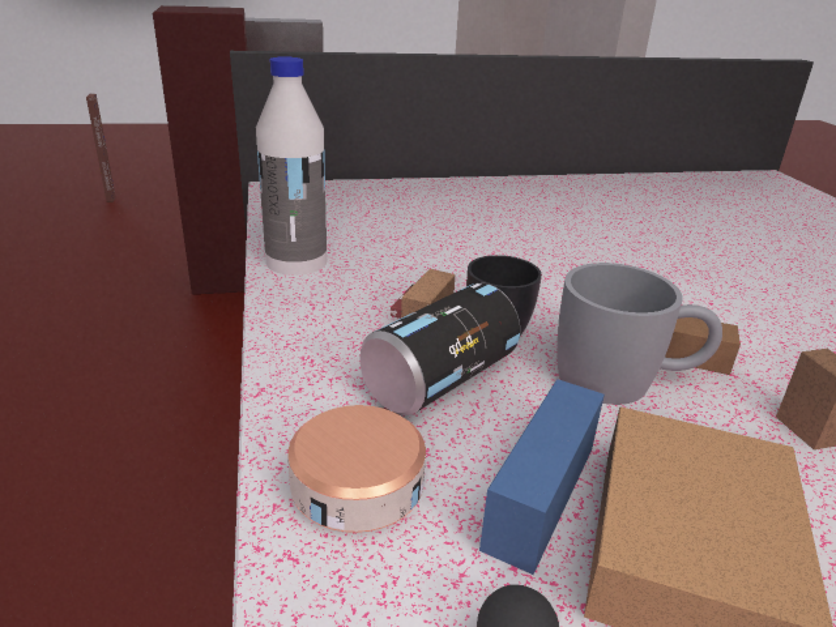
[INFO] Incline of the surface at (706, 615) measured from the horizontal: 90 deg
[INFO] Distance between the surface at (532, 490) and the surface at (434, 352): 0.136 m
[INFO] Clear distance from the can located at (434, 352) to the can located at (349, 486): 0.024 m
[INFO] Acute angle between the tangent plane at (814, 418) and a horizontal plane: 90 deg
